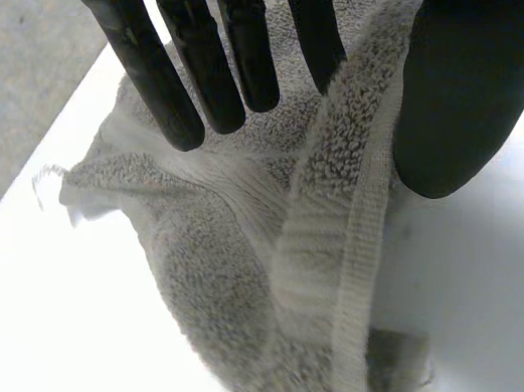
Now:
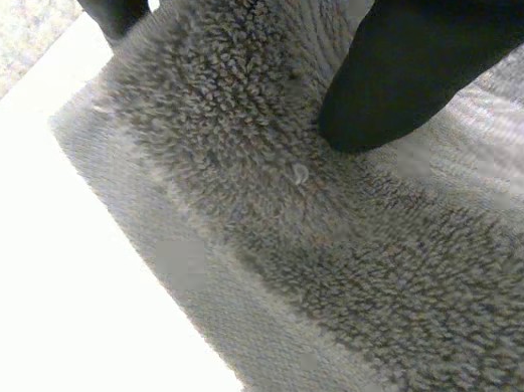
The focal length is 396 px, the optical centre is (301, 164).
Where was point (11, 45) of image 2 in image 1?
[30, 115]
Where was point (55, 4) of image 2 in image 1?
[60, 75]
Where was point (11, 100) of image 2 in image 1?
[35, 159]
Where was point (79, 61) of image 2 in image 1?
[83, 119]
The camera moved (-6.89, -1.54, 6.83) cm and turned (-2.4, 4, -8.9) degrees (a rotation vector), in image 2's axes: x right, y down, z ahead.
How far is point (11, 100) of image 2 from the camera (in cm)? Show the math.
In image 1: (35, 159)
Lens distortion: small
Corrected for the turn = (35, 159) rotated by (2.4, -4, 8.9) degrees = (-3, 96)
Disparity in x = -3 - 11 = -14 px
Pixels from centre = -3 - 301 = -304 px
Depth = (focal length * move right - pixels from centre * move ahead) / disparity = (396 * (-6.89) - (-304) * 6.83) / (-14) = (-2728.44 - (-2076.32)) / (-14) = -652.12 / (-14) = 46.6 cm
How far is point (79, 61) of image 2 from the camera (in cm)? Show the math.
In image 1: (83, 119)
Lens distortion: small
Corrected for the turn = (83, 119) rotated by (2.4, -4, 8.9) degrees = (55, 63)
Disparity in x = 55 - 79 = -24 px
Pixels from centre = 55 - 301 = -246 px
Depth = (focal length * move right - pixels from centre * move ahead) / disparity = (396 * (-6.89) - (-246) * 6.83) / (-24) = (-2728.44 - (-1680.18)) / (-24) = -1048.26 / (-24) = 43.7 cm
